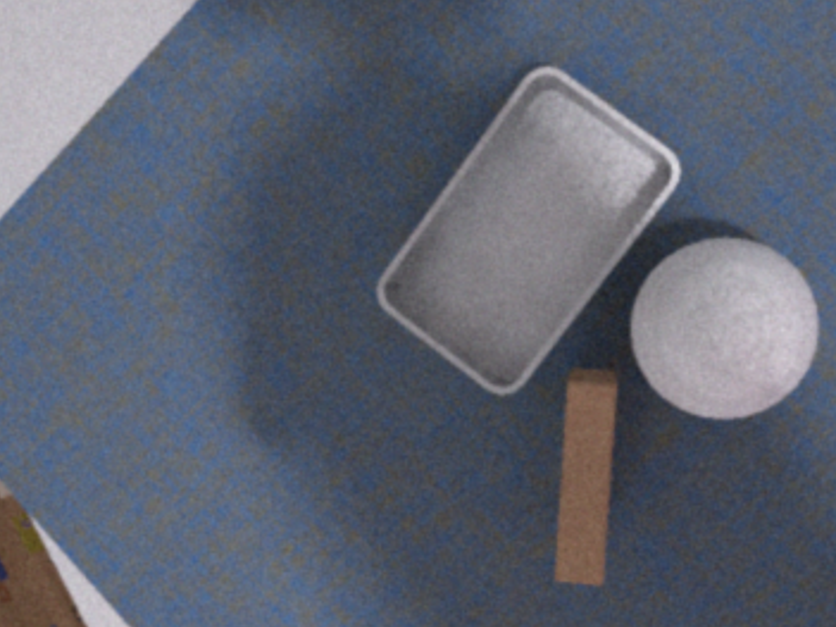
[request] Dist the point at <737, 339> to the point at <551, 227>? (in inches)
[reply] 2.8 inches.
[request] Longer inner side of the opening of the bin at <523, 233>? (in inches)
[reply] 3.0 inches.
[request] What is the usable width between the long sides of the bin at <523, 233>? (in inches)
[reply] 1.8 inches.
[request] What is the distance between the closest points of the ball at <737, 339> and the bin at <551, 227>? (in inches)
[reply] 0.4 inches.
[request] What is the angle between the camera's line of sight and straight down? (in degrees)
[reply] 11 deg.
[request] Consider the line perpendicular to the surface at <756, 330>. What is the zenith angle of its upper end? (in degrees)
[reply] 12 deg.
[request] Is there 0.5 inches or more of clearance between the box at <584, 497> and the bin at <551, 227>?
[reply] No.
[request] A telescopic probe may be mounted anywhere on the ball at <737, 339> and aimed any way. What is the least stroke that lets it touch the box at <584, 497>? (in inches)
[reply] 0.3 inches.
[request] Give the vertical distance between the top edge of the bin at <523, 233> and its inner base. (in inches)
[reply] 0.8 inches.
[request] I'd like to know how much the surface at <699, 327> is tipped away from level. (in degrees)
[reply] 21 deg.
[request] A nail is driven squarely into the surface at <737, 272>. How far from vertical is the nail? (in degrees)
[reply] 39 deg.
